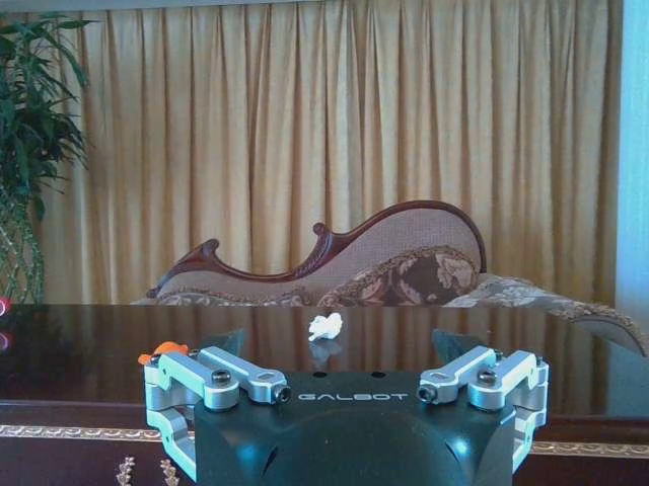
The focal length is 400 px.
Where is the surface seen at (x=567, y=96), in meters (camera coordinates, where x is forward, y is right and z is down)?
(2.438, 1.530, -0.927)

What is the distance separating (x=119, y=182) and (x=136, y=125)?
39.4 cm

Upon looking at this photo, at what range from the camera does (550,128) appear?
2415mm

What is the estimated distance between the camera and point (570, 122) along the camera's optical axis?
8.026 ft

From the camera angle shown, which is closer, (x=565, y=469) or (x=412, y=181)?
(x=565, y=469)

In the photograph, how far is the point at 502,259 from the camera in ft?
8.204

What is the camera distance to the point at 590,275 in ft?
8.107

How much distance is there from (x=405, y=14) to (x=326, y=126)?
2.790ft

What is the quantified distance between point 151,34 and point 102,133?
2.321 ft

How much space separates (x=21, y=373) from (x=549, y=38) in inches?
117.44

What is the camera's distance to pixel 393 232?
6.358 feet

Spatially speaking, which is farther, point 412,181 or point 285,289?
point 412,181

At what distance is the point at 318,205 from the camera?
8.226 ft

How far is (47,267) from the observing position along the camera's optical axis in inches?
103.89

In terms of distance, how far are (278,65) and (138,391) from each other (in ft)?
8.039

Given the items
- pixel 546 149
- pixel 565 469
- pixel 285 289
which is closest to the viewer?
pixel 565 469

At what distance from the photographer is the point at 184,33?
2.517m

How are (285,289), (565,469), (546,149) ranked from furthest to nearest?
1. (546,149)
2. (285,289)
3. (565,469)

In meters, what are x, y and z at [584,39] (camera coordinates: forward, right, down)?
(2.416, 1.621, -1.267)

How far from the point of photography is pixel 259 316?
2.392ft

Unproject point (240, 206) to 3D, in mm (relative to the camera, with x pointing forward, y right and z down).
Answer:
(2529, -506, -254)

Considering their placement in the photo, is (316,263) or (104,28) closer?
(316,263)

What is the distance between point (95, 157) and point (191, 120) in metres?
0.681
